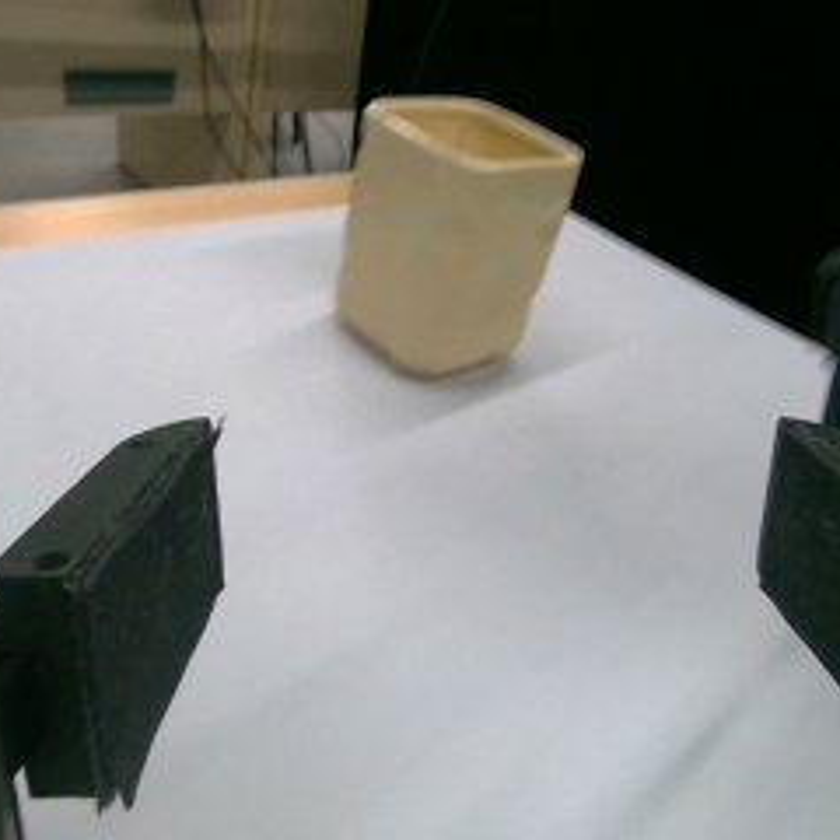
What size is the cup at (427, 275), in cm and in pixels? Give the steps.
Actual size ≈ 14.2 cm
Opposite edges: (396, 370), (484, 104)
Size in pixels = √((484 - 396)² + (370 - 104)²) = 280 px
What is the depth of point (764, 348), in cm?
48.2
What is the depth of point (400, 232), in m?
0.33
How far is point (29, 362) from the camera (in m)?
0.32
